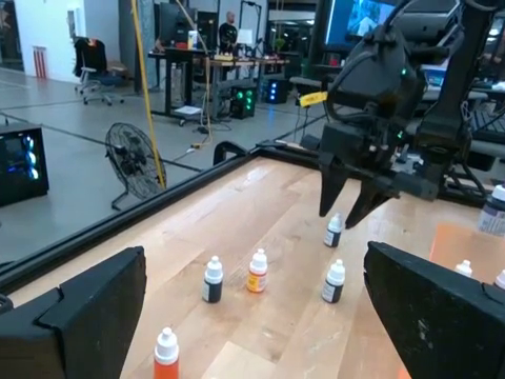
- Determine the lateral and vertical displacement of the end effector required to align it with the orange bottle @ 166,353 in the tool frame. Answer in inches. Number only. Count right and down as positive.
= [-2.0, 5.6]
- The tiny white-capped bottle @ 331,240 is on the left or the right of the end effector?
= right
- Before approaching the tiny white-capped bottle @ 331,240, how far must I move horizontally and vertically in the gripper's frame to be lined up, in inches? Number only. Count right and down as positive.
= [5.5, 6.5]
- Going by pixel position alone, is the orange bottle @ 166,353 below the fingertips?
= yes
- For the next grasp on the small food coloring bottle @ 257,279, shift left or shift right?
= right
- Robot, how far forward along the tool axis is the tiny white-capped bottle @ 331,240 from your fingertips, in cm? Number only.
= 31.9
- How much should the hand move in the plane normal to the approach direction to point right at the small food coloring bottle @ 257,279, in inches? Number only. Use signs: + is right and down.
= [1.1, 6.1]
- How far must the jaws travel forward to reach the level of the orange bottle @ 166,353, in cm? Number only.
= 10.0
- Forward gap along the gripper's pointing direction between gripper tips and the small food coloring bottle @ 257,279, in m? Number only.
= 0.214
